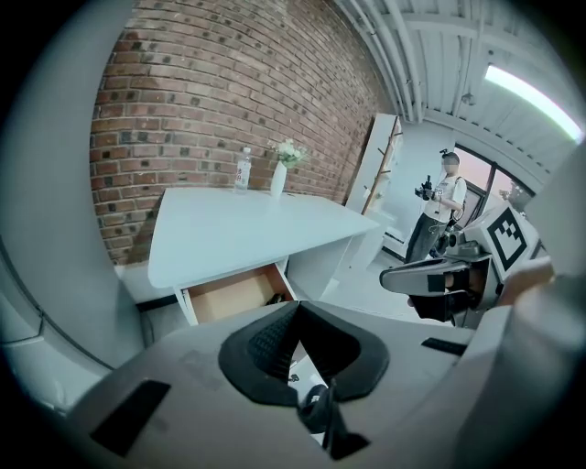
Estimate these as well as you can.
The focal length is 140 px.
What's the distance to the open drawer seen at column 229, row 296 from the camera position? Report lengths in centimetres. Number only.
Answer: 39.4
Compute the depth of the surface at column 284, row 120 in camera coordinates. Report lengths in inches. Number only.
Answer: 27.3
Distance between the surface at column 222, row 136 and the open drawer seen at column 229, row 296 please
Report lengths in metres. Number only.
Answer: 0.693
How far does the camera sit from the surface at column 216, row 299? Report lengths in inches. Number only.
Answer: 14.5
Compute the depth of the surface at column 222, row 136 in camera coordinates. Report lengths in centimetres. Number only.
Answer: 53.7
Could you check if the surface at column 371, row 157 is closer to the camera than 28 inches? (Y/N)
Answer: N
